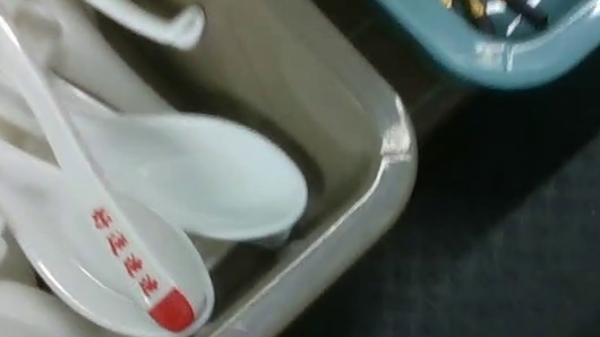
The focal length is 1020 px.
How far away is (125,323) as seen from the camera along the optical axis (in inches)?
12.51

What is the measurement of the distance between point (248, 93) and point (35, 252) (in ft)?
0.282

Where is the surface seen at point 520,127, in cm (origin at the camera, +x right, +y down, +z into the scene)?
(8.6, -1.6, 39.5)

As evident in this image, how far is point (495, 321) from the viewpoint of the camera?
1.220 feet

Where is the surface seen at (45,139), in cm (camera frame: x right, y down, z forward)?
(-7.9, -0.9, 33.2)

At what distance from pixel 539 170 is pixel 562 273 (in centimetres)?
4.1

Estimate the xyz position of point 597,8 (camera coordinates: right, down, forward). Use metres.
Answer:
(0.094, -0.051, 0.320)

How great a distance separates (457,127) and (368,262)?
6.5cm

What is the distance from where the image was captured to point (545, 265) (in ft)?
1.242

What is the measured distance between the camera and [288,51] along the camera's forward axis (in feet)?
1.060

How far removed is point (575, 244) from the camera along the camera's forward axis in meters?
0.381

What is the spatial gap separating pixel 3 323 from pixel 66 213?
0.125ft

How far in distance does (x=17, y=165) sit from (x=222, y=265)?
71mm

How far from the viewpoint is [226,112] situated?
1.198 ft

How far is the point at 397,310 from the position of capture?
1.224 ft

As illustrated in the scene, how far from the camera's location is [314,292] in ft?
0.950

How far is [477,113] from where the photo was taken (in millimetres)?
396

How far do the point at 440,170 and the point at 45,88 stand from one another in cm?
14.7
